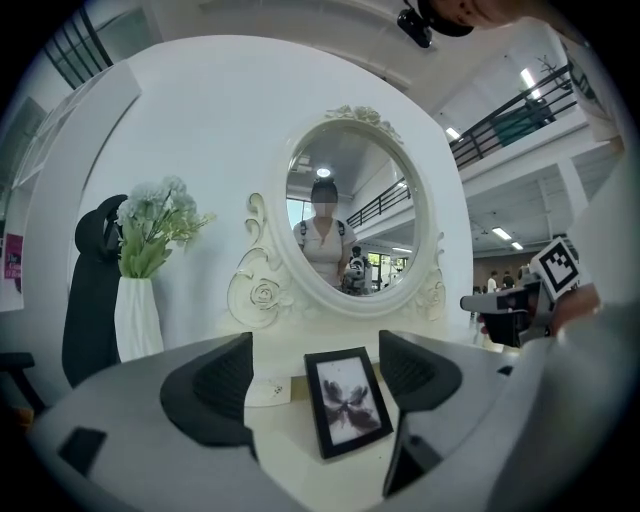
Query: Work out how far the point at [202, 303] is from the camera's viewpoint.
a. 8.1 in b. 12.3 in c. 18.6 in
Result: b
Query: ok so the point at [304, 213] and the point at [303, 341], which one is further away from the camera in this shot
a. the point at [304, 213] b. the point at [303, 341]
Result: a
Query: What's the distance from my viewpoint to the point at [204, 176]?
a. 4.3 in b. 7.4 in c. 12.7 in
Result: c
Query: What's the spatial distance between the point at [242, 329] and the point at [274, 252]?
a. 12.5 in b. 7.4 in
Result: b
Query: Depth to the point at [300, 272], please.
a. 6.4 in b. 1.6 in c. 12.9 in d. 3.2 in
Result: c
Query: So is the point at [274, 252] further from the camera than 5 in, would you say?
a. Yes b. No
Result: a
